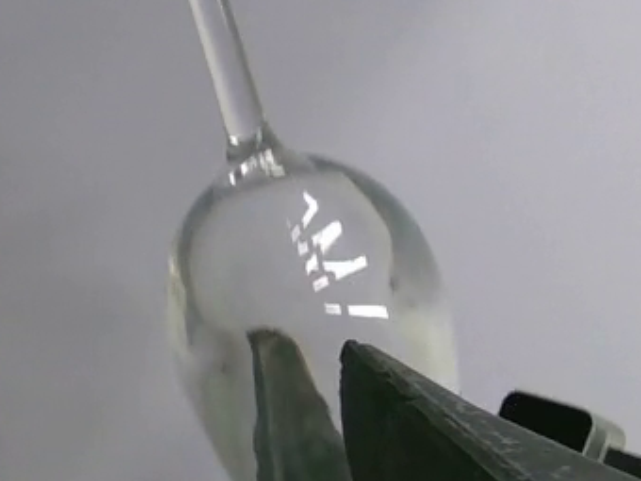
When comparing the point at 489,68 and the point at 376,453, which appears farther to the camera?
the point at 489,68

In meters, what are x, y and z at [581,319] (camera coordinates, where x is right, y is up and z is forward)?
(0.190, -0.060, 0.670)

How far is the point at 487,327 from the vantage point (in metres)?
0.67

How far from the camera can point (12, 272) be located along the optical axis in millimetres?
713

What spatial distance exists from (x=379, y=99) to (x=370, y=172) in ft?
0.19

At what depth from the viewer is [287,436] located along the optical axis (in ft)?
0.69

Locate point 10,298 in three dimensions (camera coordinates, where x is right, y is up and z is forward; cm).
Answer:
(-28.5, -5.4, 71.4)

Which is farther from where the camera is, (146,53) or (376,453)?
(146,53)

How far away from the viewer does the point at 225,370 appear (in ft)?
0.66

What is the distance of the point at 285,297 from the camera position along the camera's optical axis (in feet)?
0.63

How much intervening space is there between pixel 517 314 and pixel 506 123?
0.15 meters

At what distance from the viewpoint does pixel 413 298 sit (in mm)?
202

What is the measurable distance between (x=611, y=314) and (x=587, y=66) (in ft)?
0.61

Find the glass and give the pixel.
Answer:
[308, 302]

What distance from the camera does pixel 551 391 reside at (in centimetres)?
67.5

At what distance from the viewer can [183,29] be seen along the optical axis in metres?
0.69

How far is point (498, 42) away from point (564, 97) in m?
0.06
